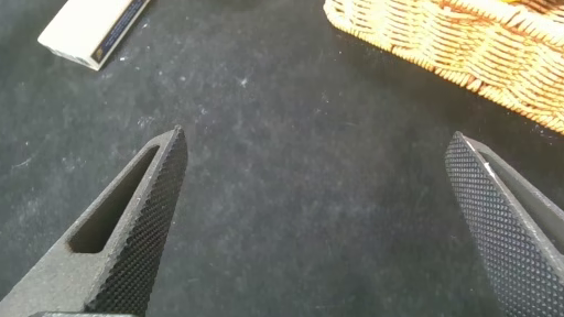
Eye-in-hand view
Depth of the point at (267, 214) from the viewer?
Approximately 22.3 centimetres.

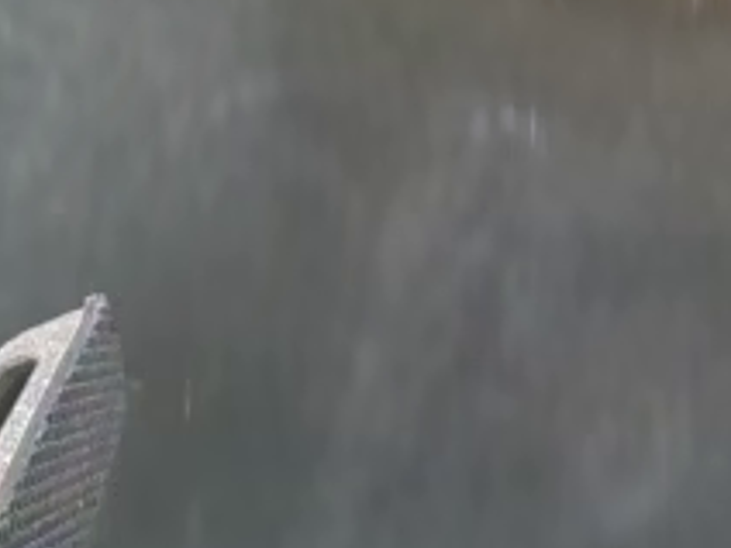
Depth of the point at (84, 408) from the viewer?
Approximately 12.5 centimetres.

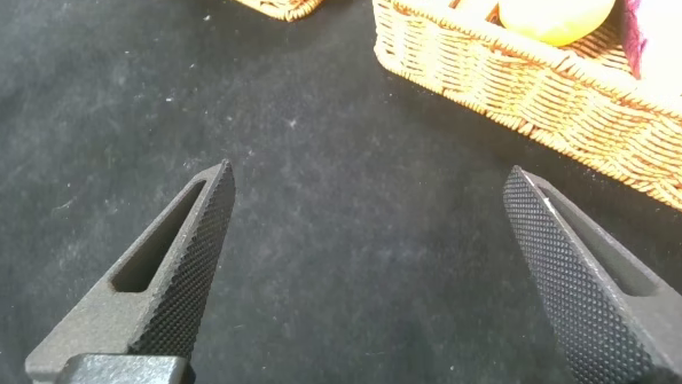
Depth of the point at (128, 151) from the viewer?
Approximately 29.0 centimetres.

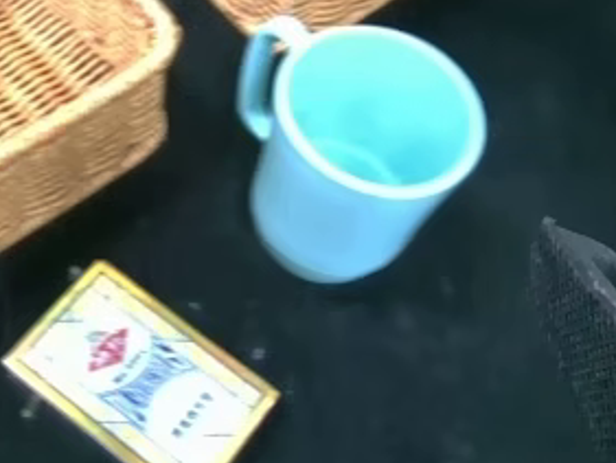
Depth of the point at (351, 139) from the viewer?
Approximately 33.9 centimetres.

